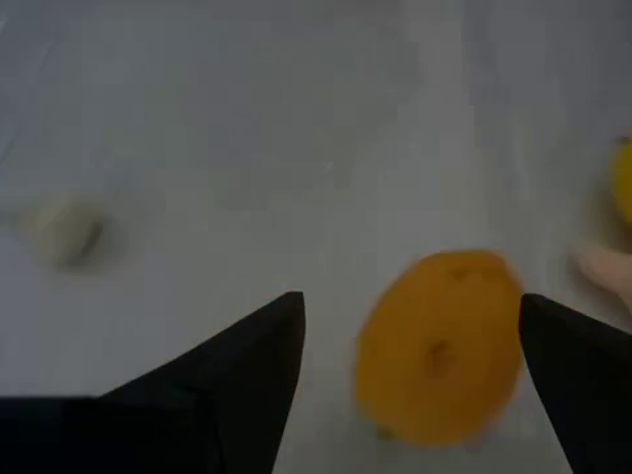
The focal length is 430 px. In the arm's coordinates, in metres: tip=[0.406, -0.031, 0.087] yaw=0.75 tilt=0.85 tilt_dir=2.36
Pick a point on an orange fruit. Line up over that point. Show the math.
Orange fruit: at (439, 356)
Spot straight below the gripper: (417, 346)
Offset right in the image ≈ 0.007 m
Offset up in the image ≈ -0.003 m
Image right, in the arm's axes = (cos(yaw), sin(yaw)) = (cos(0.75), sin(0.75)) = (0.732, 0.682)
Image up, in the arm's axes = (-sin(yaw), cos(yaw)) = (-0.682, 0.732)
Move = offset right × image right + offset up × image up = 0.007 × (0.732, 0.682) + (-0.003) × (-0.682, 0.732) = (0.007, 0.003) m
New position = tip + move = (0.406, -0.031) + (0.007, 0.003) = (0.413, -0.028) m
Length of the move = √(0.007² + 0.003²) = 0.008 m
Lined up before the move (within 0.02 m)? 0.008 < 0.02, so yes
